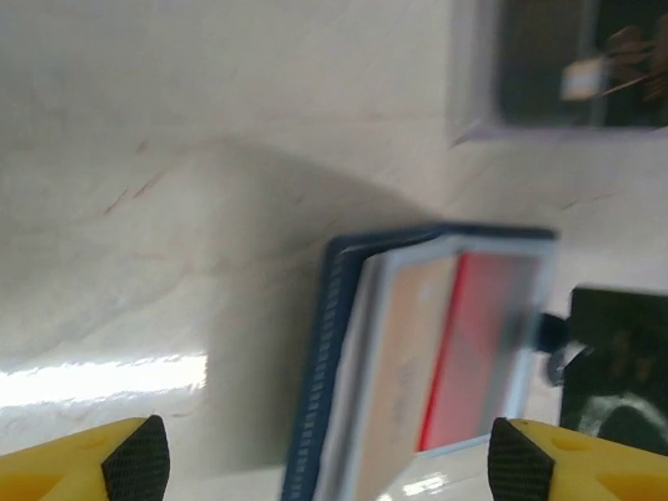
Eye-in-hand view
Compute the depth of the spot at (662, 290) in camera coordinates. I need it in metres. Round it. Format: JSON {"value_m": 0.32}
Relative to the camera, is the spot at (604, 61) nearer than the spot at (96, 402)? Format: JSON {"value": false}
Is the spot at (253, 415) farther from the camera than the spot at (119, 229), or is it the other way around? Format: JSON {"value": "spot at (253, 415)"}
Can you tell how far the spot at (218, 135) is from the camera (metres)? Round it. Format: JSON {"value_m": 0.14}
